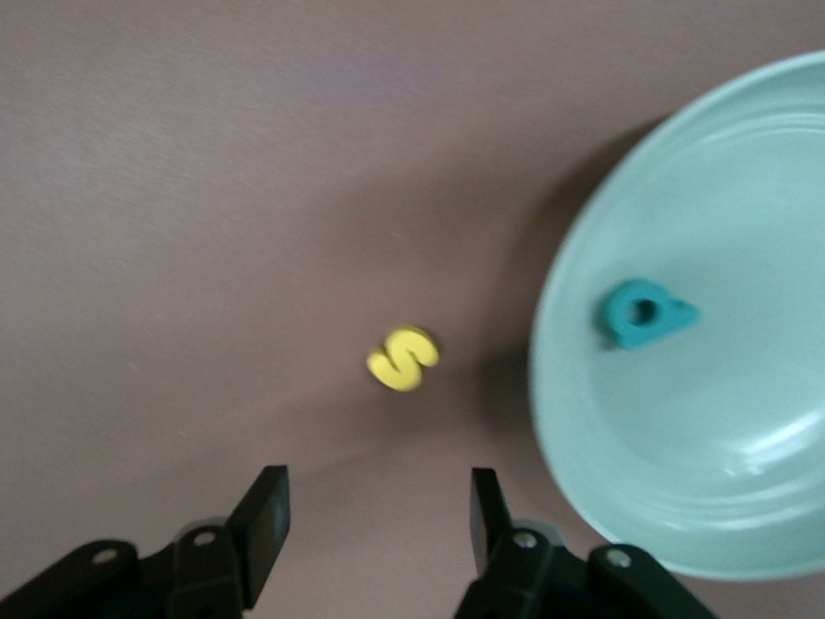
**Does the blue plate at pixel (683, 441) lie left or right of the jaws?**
Hmm, right.

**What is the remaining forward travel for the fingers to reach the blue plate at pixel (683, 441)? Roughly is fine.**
That'd be 5 centimeters.

